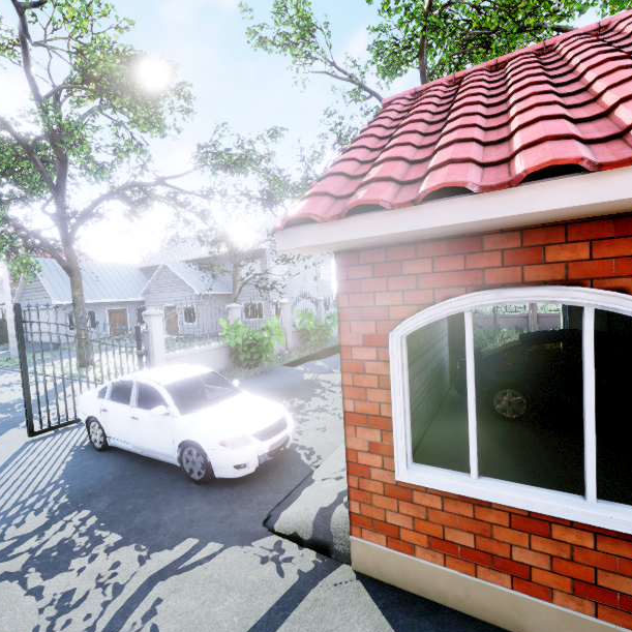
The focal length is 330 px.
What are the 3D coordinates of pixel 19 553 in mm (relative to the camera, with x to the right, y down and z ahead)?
(-3373, 2703, 3790)

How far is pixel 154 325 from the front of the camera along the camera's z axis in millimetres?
9495

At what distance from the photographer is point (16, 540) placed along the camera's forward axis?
4017 millimetres

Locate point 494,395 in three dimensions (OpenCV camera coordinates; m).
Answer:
(3.13, 1.39, 5.79)

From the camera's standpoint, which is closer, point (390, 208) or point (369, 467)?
point (390, 208)

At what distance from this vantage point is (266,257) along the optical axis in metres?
23.5

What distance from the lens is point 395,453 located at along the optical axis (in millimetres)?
2928

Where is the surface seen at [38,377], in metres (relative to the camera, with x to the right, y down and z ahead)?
(-11.87, 2.61, 14.22)

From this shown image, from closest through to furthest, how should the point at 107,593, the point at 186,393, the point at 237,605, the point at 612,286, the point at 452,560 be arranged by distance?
the point at 612,286, the point at 452,560, the point at 237,605, the point at 107,593, the point at 186,393

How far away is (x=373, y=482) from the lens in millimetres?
3101

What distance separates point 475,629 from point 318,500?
1934 millimetres

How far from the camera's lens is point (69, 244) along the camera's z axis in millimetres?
14605

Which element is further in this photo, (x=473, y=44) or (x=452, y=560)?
(x=473, y=44)

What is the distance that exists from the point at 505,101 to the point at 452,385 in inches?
249

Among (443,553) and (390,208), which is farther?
(443,553)

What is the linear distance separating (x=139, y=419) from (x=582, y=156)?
6390mm

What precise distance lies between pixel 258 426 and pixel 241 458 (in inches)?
20.8

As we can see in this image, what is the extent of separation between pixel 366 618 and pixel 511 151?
378 centimetres

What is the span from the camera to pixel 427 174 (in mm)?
2404

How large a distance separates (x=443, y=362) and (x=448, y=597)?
16.0 feet

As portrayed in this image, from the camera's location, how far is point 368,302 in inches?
117

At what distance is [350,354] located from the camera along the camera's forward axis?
3.11 meters

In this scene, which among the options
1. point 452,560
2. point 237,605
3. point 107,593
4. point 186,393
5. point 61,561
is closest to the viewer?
point 452,560
